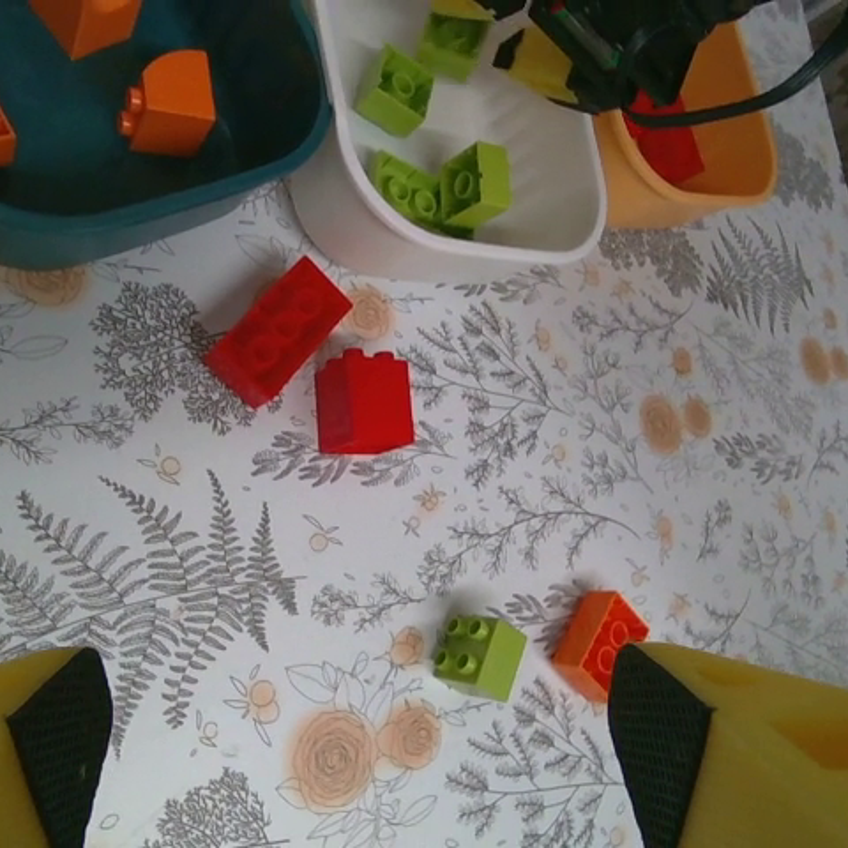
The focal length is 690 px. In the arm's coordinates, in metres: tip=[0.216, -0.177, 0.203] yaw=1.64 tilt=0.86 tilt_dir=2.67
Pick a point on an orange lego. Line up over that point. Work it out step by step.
Orange lego: pixel (168, 119)
Going straight down, the gripper lands at: (93, 635)
Gap right in the image ~ 0.007 m
Gap up in the image ~ 0.201 m
Image right, in the arm's axes = (cos(yaw), sin(yaw)) = (cos(1.64), sin(1.64)) = (-0.069, 0.998)
Image up, in the arm's axes = (-sin(yaw), cos(yaw)) = (-0.998, -0.069)
Move = gap right * image right + gap up * image up = 0.007 * (-0.069, 0.998) + 0.201 * (-0.998, -0.069) = (-0.201, -0.007) m
New position = tip + move = (0.216, -0.177) + (-0.201, -0.007) = (0.015, -0.184) m
Distance to move = sqrt((-0.201)**2 + (-0.007)**2) = 0.201 m
Lined up before moving (within 0.02 m)? 0.201 >= 0.02, so no
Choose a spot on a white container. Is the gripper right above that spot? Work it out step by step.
White container: pixel (553, 221)
Going straight down, the gripper lands at: (93, 635)
Gap right in the image ~ 0.212 m
Gap up in the image ~ 0.207 m
Image right, in the arm's axes = (cos(yaw), sin(yaw)) = (cos(1.64), sin(1.64)) = (-0.069, 0.998)
Image up, in the arm's axes = (-sin(yaw), cos(yaw)) = (-0.998, -0.069)
Move = gap right * image right + gap up * image up = 0.212 * (-0.069, 0.998) + 0.207 * (-0.998, -0.069) = (-0.221, 0.197) m
New position = tip + move = (0.216, -0.177) + (-0.221, 0.197) = (-0.005, 0.020) m
Distance to move = sqrt((-0.221)**2 + 0.197**2) = 0.296 m
Lined up (within 0.02 m)? 0.296 >= 0.02, so no
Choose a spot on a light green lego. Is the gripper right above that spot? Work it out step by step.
Light green lego: pixel (396, 89)
Going straight down, the gripper lands at: (93, 635)
Gap right in the image ~ 0.119 m
Gap up in the image ~ 0.260 m
Image right, in the arm's axes = (cos(yaw), sin(yaw)) = (cos(1.64), sin(1.64)) = (-0.069, 0.998)
Image up, in the arm's axes = (-sin(yaw), cos(yaw)) = (-0.998, -0.069)
Move = gap right * image right + gap up * image up = 0.119 * (-0.069, 0.998) + 0.260 * (-0.998, -0.069) = (-0.268, 0.101) m
New position = tip + move = (0.216, -0.177) + (-0.268, 0.101) = (-0.052, -0.076) m
Distance to move = sqrt((-0.268)**2 + 0.101**2) = 0.286 m
Lined up (within 0.02 m)? 0.286 >= 0.02, so no
